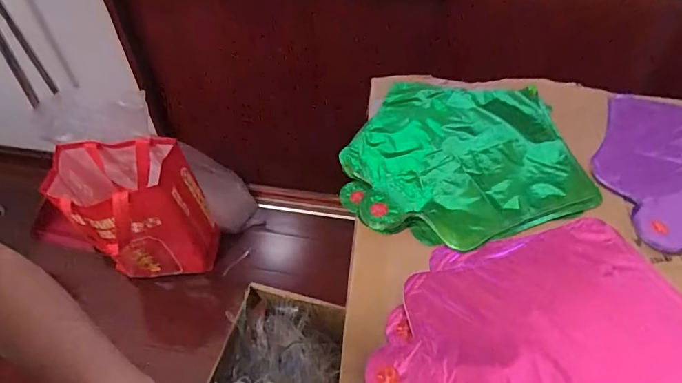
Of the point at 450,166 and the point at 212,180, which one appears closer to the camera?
the point at 450,166

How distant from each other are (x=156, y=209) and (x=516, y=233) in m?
0.823

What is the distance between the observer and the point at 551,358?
1.046 ft

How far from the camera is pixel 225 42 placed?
3.203ft

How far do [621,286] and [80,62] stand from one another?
118.9 cm

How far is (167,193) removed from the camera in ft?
3.278

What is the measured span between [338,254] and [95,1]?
90.4 centimetres

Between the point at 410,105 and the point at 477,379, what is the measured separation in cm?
32.0

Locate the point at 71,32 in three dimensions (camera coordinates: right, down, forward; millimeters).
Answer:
(-635, -375, 1030)

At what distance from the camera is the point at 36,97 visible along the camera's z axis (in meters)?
1.095

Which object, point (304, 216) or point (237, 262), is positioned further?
point (304, 216)

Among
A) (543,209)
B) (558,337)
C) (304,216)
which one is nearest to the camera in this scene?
(558,337)

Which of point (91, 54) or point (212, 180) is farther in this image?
point (212, 180)

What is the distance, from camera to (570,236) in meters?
0.395

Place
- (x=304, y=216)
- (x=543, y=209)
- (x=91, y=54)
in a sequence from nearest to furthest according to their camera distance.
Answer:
(x=543, y=209), (x=91, y=54), (x=304, y=216)

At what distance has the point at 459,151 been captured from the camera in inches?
18.16

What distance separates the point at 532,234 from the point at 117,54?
41.42 inches

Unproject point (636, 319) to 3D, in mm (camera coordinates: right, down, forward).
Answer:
(233, 101, 344)

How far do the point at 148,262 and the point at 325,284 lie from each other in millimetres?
505

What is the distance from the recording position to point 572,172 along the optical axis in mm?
446

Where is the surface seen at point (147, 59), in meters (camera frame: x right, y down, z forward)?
(-0.481, -0.328, 1.085)

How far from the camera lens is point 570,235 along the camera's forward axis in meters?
0.396

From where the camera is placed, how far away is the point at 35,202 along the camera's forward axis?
144.1 cm
